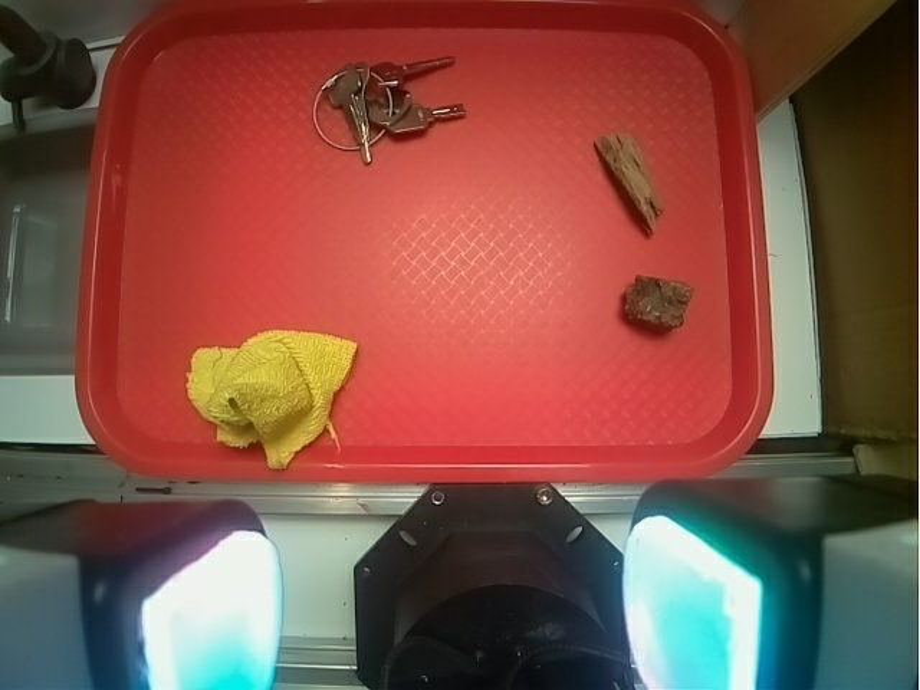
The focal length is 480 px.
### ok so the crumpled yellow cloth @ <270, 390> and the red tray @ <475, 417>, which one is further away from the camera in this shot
The red tray

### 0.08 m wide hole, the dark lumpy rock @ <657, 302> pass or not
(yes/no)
Yes

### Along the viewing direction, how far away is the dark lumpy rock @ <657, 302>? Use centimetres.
Approximately 27.9 cm

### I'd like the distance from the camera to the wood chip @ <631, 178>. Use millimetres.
Approximately 285 mm

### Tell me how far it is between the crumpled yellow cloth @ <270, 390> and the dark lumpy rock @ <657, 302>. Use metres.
Approximately 0.227 m

